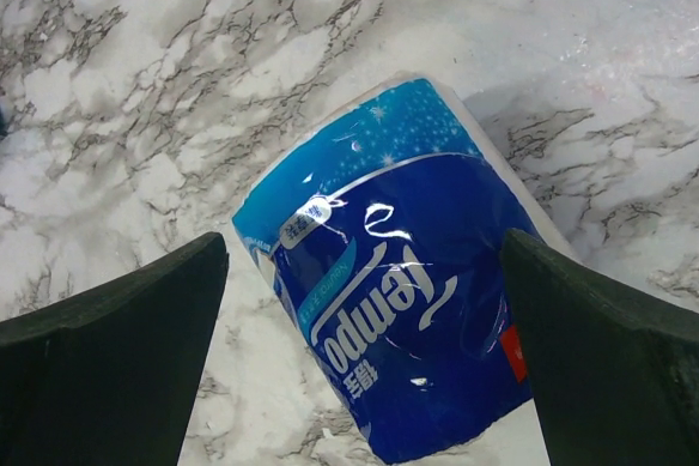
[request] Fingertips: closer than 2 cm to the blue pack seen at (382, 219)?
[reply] Yes
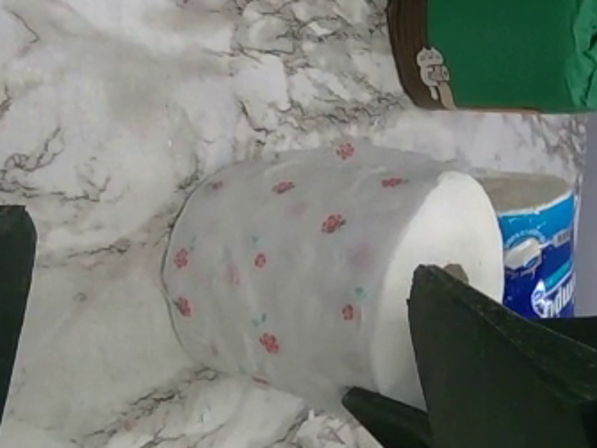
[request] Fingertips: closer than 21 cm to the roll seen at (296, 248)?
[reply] Yes
